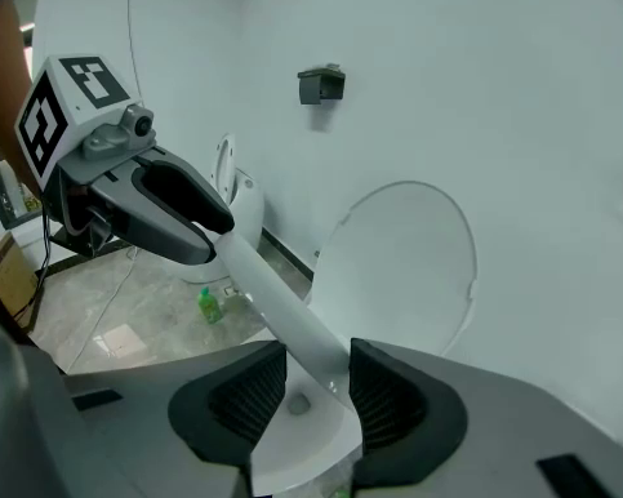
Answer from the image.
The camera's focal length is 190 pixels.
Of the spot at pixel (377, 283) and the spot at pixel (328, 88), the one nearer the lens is the spot at pixel (377, 283).
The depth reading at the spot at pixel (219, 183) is 103.6 centimetres.
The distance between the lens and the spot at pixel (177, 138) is 119.2 centimetres.
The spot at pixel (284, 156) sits 103.8 centimetres from the camera.
